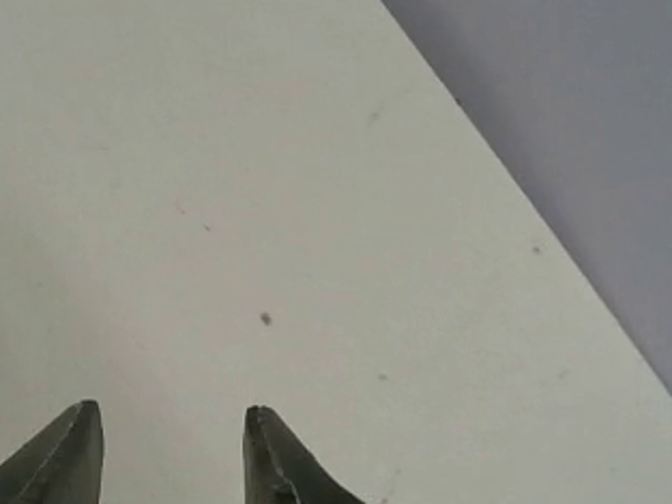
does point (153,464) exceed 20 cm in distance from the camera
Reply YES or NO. YES
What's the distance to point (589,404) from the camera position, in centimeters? 52.7 cm.
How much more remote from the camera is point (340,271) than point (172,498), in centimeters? My estimate is 10.0 cm.
